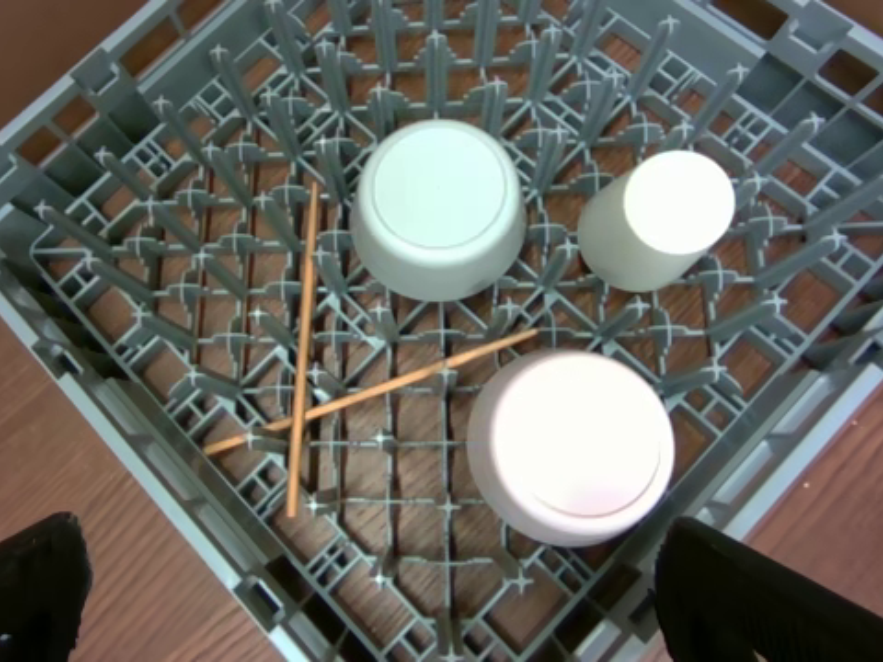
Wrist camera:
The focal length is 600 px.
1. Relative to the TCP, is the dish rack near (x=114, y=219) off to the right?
No.
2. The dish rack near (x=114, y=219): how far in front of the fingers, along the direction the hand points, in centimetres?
About 39 centimetres.
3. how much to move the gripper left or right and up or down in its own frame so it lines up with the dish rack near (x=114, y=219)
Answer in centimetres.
Left by 20 centimetres and down by 4 centimetres.
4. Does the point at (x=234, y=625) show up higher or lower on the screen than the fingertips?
Lower.
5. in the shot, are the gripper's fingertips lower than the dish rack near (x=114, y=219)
Yes.
